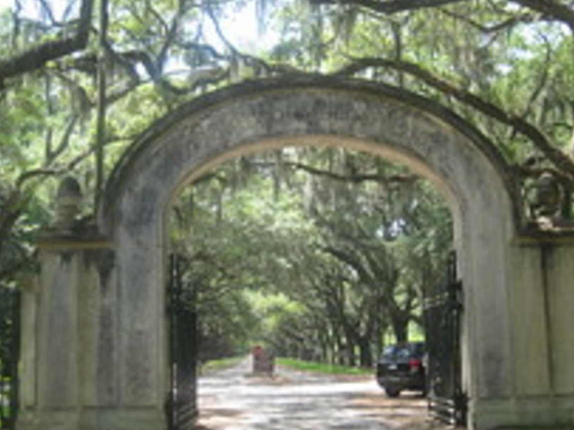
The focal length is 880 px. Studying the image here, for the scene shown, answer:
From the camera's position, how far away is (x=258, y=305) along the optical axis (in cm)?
6391

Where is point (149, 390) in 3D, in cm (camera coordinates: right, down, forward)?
(-194, 248, 1231)

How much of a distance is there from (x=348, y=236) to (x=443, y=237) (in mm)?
8579

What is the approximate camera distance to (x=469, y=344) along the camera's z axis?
12.8 m

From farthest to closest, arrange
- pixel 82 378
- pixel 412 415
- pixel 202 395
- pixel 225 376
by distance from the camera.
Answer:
1. pixel 225 376
2. pixel 202 395
3. pixel 412 415
4. pixel 82 378

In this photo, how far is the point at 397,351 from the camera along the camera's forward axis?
2345cm

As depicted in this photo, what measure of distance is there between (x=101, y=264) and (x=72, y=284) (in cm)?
49

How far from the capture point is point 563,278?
12.8 metres

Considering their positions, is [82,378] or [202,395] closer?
[82,378]

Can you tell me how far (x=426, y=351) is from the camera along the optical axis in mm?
15247

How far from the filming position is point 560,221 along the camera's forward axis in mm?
12952

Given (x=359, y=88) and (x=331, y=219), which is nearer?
(x=359, y=88)

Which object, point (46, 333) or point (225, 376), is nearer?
point (46, 333)

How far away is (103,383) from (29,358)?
1148 millimetres

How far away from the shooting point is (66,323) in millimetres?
12350

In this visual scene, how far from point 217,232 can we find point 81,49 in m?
20.7

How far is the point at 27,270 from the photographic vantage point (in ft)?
87.0

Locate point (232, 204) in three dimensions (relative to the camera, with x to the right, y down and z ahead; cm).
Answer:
(-197, -39, 3151)

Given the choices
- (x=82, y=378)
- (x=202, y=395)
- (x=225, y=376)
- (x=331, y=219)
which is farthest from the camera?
(x=225, y=376)

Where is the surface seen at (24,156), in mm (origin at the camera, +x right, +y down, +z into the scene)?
(-7090, -1590, 23661)

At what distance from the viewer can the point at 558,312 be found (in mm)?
12768

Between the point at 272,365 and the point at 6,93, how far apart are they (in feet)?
93.5

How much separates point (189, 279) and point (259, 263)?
6728 mm
